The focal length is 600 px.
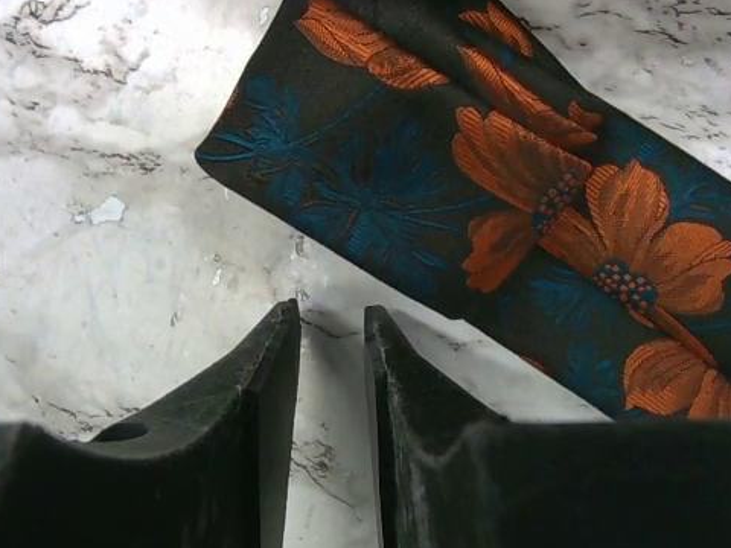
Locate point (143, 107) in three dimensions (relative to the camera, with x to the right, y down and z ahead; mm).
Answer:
(-63, -48, 166)

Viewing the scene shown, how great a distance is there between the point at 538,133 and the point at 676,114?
4.3 cm

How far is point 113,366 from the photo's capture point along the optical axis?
0.18m

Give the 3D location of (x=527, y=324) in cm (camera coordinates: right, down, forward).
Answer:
(3.6, 1.1, 13.3)

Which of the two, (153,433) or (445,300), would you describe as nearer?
(153,433)

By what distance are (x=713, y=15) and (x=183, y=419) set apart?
13.4 cm

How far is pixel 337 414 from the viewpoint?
15.8 cm

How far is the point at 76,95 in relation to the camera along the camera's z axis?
172 mm

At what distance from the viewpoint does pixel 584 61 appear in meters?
0.14

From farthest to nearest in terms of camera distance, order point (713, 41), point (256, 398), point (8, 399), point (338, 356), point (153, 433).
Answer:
1. point (8, 399)
2. point (338, 356)
3. point (713, 41)
4. point (256, 398)
5. point (153, 433)

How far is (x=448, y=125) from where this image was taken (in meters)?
0.11

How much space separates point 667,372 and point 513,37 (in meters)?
0.08

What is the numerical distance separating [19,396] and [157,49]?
0.380 ft

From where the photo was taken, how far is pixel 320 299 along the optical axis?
0.16 metres

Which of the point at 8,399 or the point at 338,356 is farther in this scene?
the point at 8,399

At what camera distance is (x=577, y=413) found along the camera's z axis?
0.465 ft

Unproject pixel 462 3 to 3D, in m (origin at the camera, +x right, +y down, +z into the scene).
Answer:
(0.020, -0.055, 0.118)

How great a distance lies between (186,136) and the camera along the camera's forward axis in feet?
0.54

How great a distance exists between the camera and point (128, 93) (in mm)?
167

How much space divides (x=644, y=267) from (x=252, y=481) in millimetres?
84

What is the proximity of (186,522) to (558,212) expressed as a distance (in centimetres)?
8.2

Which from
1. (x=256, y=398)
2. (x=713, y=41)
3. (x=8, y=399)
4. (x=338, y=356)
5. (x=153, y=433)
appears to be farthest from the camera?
(x=8, y=399)

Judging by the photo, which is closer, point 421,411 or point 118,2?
point 421,411
